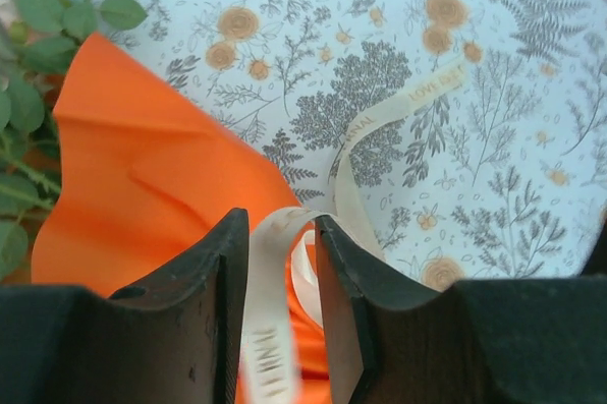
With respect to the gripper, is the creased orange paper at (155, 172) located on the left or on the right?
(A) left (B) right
A

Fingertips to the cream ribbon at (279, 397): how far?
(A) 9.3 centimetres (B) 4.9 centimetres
A

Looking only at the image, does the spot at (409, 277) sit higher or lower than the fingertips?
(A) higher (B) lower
B

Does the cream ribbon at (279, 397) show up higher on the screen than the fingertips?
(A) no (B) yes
A

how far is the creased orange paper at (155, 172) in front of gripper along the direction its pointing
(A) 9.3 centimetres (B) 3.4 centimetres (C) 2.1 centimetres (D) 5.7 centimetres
A

